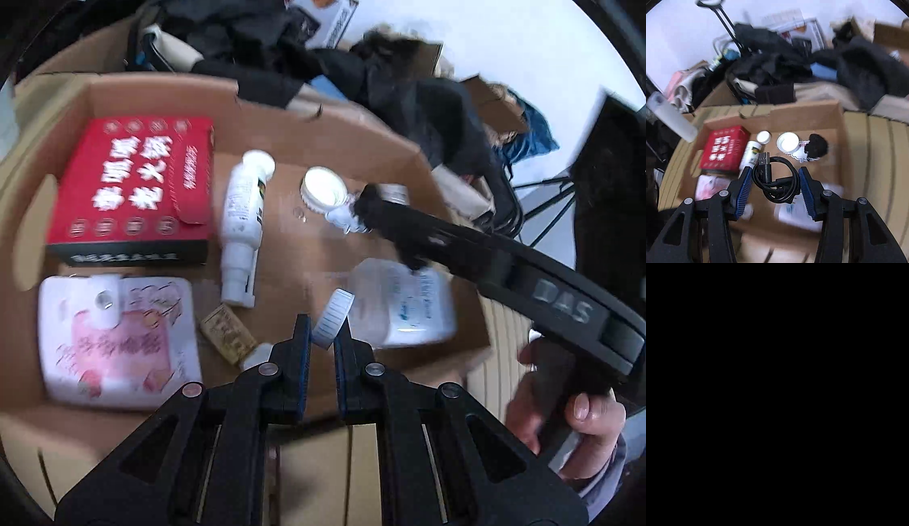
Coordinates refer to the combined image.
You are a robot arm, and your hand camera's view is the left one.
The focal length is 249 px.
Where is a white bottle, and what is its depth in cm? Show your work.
Pixel: (243, 226)
Edge pixels: (220, 224), (263, 231)
Size in the image = √((263 - 220)² + (231 - 224)²) = 44 px
True size ≈ 2.7 cm
Distance = focal length · true size / size in the image = 249 · 2.7 / 44 = 15.3 cm
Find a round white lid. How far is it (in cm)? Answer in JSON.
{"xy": [324, 190], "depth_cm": 20.5}
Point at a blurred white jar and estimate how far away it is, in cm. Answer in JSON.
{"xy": [404, 307], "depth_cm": 15.8}
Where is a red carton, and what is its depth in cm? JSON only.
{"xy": [134, 188], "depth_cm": 10.9}
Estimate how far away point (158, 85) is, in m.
0.114
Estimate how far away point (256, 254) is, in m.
0.155
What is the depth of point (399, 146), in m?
0.209
